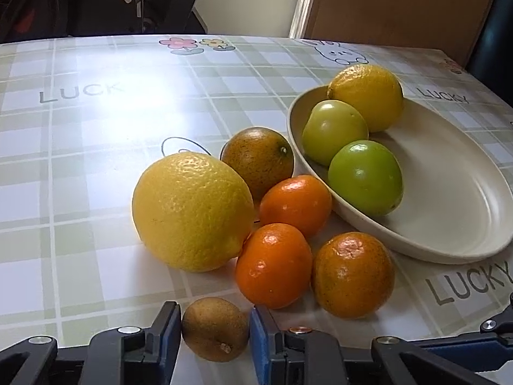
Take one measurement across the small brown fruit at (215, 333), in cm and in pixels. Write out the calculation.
True size ≈ 2.5 cm
Edges: (215, 297), (215, 361)
Size in the image = 361 − 297 = 64 px
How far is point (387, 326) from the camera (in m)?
0.195
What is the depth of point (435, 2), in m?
0.545
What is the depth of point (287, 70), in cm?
39.0
